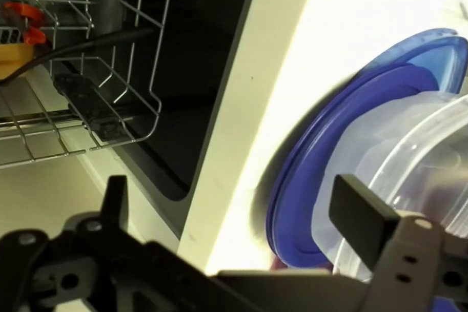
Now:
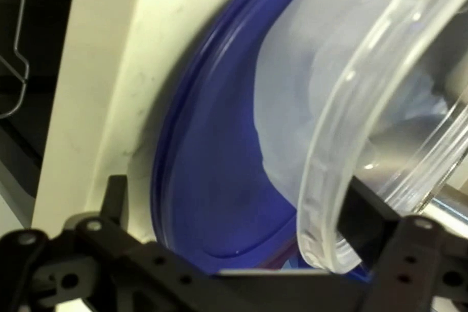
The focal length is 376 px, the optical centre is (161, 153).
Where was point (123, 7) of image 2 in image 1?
[254, 121]
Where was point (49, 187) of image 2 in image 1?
[200, 206]
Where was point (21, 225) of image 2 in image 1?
[161, 218]
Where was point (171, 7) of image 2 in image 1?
[280, 116]
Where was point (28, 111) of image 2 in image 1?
[160, 134]
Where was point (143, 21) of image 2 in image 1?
[265, 126]
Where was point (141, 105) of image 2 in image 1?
[260, 165]
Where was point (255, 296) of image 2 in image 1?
on the gripper
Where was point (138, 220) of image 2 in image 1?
[253, 226]
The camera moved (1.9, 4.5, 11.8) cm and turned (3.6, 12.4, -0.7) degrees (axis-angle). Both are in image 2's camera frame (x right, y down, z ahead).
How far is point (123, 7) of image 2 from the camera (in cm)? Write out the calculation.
Match in image 1: (254, 121)
Lens distortion: small
With the camera's turn undone = (254, 121) rotated by (-3.6, -12.4, 0.7) degrees = (171, 146)
Disparity in y = 146 - 7 = 139 px
Pixels from centre = 146 - 153 = -7 px
Depth = (focal length · move down - pixels from centre · move ahead) / disparity = (376 · 4.5 - (-7) · 11.8) / 139 = (1692 - (-82.6)) / 139 = 1774.6 / 139 = 12.8 cm
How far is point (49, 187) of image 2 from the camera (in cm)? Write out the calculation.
Match in image 1: (200, 206)
Lens distortion: small
With the camera's turn undone = (200, 206) rotated by (-3.6, -12.4, 0.7) degrees = (117, 230)
Disparity in x = 117 - 49 = 68 px
Pixels from centre = 117 - 161 = -44 px
Depth = (focal length · move right - pixels from centre · move ahead) / disparity = (376 · 1.9 - (-44) · 11.8) / 68 = (714.4 - (-519.2)) / 68 = 1233.6 / 68 = 18.1 cm
